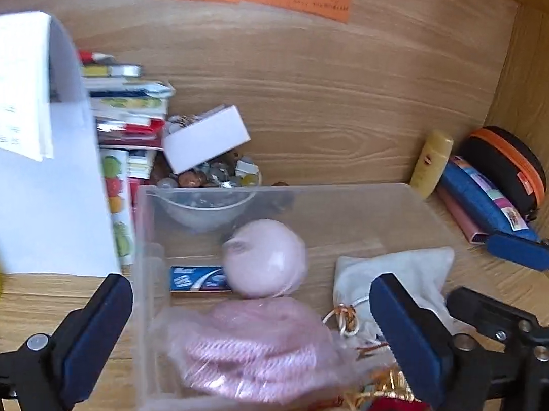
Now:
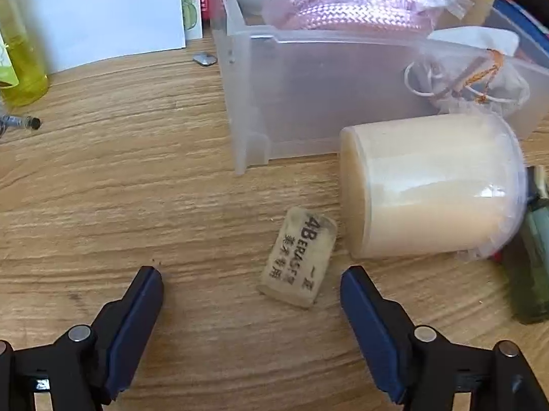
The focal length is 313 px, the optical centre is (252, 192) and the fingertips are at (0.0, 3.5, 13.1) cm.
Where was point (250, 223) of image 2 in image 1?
out of view
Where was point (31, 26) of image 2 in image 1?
out of view
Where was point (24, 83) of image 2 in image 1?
out of view
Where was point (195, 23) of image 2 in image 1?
[130, 251]
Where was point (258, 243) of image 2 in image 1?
out of view
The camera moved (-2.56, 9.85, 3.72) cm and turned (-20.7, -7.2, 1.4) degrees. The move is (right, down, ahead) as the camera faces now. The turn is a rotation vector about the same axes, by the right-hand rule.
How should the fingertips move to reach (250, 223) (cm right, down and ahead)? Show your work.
Same point in image 1: out of view, so can't triangulate
Estimated depth ≈ 14.1 cm
Right of the camera = (x - centre x) · depth / focal length = (250 - 252) · 14.1 / 313 = -0.1 cm
Down from the camera = (y - centre y) · depth / focal length = (223 - 192) · 14.1 / 313 = 1.4 cm
From the fingertips = (right, down, depth) - fingertips = (-0.1, 1.4, 14.1) - (0.0, 3.5, 13.1) = (-0.1, -2.1, 1.0) cm
Would closing now pinch that exact spot? no
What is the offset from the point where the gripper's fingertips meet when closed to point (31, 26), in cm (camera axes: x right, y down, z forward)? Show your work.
Same point in image 1: out of view, so can't triangulate
Estimated depth ≈ 17.6 cm
Right of the camera ≈ -17.7 cm
Down from the camera ≈ -13.3 cm
From the fingertips = (right, down, depth) - fingertips = (-17.7, -13.3, 17.6) - (0.0, 3.5, 13.1) = (-17.7, -16.8, 4.5) cm
Would closing now pinch that exact spot? no
